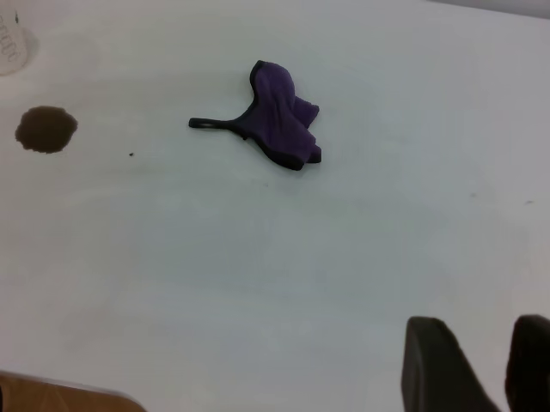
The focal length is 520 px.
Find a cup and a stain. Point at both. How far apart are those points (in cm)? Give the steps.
Cup: pixel (12, 39), depth ≈ 61.3 cm
Stain: pixel (46, 128), depth ≈ 58.8 cm
Offset across the image ≈ 11.9 cm
Depth offset = 61.3 − 58.8 = 2.5 cm
Straight-line distance = √(offset across the image² + depth offset²) = √(11.9² + 2.5²) = 12.2 cm
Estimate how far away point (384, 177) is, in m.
0.575
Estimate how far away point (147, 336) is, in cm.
47.3
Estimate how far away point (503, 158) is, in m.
0.596
